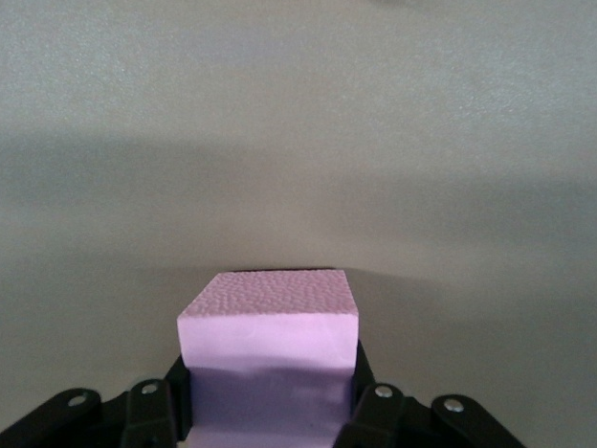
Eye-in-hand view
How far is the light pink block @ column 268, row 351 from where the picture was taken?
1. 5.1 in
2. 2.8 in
1.
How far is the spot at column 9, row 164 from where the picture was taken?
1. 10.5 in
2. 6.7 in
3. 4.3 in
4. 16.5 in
2.
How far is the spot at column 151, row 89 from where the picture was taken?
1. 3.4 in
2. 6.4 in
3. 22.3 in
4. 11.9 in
2.
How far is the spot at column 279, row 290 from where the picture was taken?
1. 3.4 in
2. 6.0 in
2.
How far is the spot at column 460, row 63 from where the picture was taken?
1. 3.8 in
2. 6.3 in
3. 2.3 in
2.
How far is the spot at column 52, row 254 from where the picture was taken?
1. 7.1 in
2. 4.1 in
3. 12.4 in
1.
